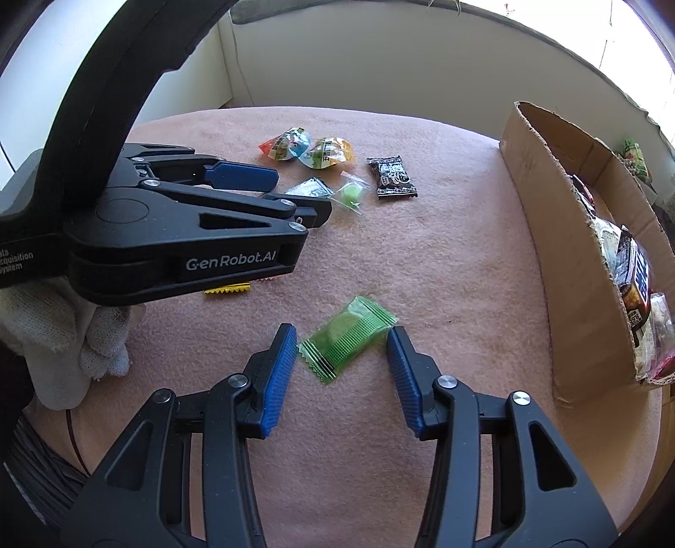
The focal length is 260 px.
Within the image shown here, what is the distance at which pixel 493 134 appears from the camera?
1.760 ft

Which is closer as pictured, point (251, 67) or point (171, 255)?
point (171, 255)

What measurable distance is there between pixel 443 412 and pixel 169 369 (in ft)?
0.436

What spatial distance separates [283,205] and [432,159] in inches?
6.11

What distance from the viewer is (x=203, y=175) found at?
0.133 metres

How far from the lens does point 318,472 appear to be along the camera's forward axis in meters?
0.087

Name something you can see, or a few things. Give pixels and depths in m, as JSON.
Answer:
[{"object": "bright green packet", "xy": [348, 337], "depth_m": 0.119}]

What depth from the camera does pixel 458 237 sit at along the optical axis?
0.156 metres

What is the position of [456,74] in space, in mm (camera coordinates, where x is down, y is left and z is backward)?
(-449, -275, -440)

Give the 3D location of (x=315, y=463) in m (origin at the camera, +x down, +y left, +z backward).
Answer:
(0.086, 0.010, -0.089)

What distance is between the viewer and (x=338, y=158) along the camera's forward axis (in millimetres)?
181

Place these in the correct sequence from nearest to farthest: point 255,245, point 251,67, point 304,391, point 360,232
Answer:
point 255,245
point 304,391
point 360,232
point 251,67

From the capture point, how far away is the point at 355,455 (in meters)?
0.091

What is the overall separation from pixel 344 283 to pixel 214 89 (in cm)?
73.7

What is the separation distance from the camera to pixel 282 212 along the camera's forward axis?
10.4 cm

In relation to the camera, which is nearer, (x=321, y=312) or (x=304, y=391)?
(x=304, y=391)

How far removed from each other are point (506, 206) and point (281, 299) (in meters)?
0.181

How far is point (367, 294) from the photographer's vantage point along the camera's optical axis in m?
0.137
